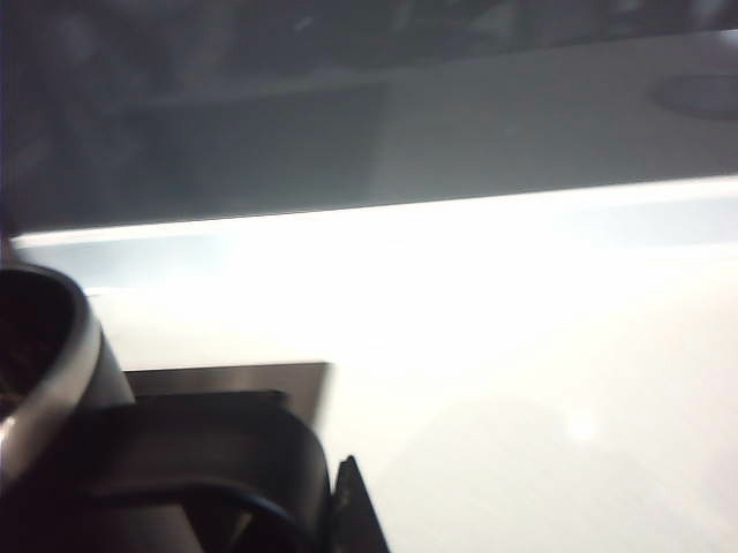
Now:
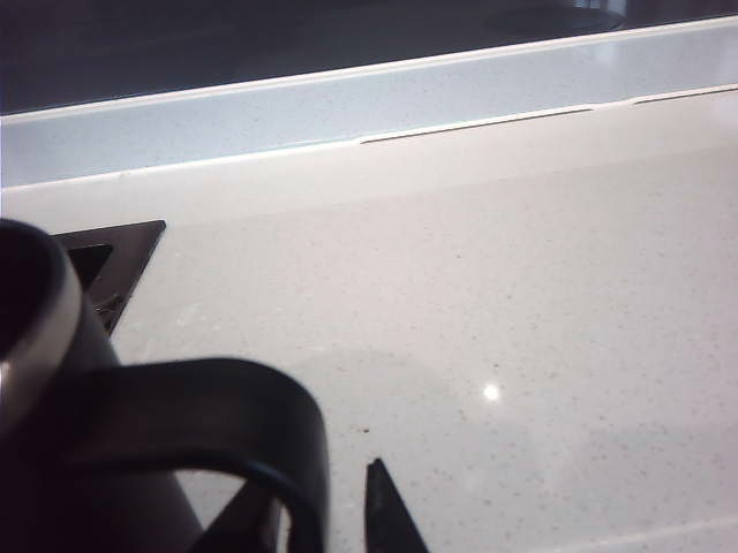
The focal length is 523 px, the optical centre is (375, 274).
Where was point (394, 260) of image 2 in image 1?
[585, 468]
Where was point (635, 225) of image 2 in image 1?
out of view
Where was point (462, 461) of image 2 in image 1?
out of view
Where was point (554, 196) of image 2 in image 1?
out of view
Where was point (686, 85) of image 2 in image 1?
out of view
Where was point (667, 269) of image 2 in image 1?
out of view
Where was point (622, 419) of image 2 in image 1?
out of view
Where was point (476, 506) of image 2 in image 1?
out of view
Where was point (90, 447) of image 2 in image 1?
on the gripper
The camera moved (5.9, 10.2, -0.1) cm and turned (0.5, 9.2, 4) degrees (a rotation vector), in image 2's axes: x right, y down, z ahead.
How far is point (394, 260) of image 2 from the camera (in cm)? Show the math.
Match in image 1: (585, 468)
Lens distortion: small
With the camera's turn undone = (585, 468) rotated by (-0.5, -9.2, -4) degrees = (505, 452)
Shift in y = 452 - 260 = 192 px
Pixels from centre = 452 - 274 = 178 px
Depth = (focal length * move down - pixels from centre * move ahead) / shift = (523 * 10.2 - 178 * (-0.1)) / 192 = (5334.6 - (-17.8)) / 192 = 5352.4 / 192 = 27.9 cm
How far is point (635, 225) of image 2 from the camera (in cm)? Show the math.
Match in image 1: out of view, so can't triangulate
Depth: about 28.8 cm
